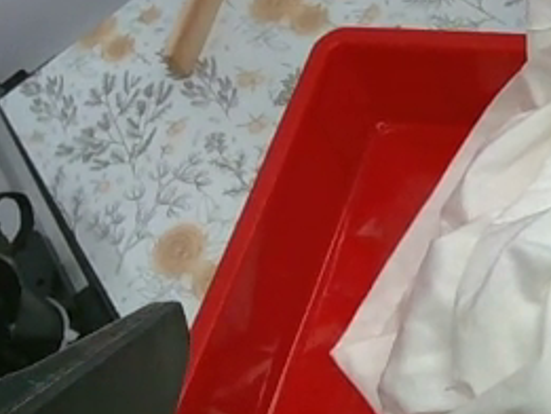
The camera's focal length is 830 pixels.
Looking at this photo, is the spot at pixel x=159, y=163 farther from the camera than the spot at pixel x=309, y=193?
Yes.
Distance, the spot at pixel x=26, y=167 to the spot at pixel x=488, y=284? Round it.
Approx. 45 centimetres.
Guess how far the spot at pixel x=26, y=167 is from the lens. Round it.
Approx. 69 centimetres.
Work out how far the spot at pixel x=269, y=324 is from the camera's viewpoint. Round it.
Approx. 47 centimetres.
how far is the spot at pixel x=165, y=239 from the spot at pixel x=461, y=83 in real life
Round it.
Approx. 23 centimetres.
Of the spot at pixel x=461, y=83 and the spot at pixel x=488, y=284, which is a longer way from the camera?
The spot at pixel x=461, y=83.
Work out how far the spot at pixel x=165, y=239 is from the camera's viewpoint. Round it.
Approx. 59 centimetres.
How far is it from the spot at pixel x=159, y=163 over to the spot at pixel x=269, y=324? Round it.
Approx. 20 centimetres.
